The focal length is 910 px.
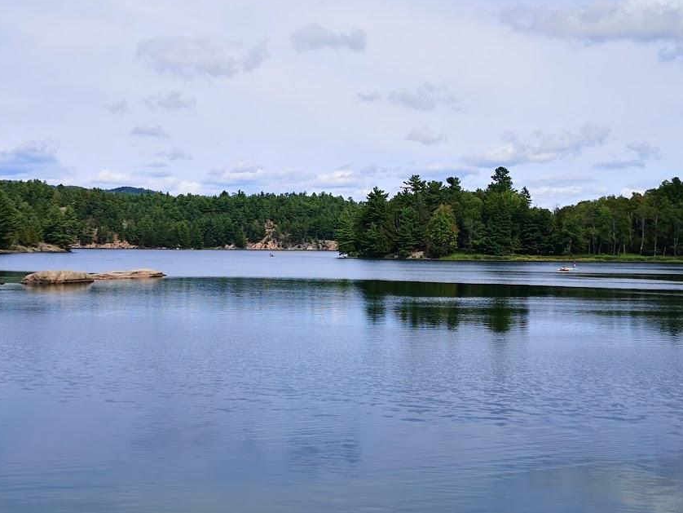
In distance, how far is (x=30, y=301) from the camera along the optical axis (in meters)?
62.7

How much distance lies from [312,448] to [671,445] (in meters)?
8.23

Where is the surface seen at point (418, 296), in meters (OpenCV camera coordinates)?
(6.00, 3.13, 72.23)

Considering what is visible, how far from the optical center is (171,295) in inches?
2858

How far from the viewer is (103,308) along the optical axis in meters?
58.1

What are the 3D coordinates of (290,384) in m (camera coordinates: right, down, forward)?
(-1.64, 4.06, 29.00)

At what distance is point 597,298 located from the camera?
7054 centimetres

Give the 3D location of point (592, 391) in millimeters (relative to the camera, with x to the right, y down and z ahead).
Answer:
(7661, 4131, 28444)

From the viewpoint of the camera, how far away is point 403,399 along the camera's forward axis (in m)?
26.7

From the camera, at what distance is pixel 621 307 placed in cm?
6219

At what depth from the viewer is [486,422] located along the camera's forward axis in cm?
2359

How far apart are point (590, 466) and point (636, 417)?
6226 millimetres

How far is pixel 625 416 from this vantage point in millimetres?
24665

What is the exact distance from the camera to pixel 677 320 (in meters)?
51.8
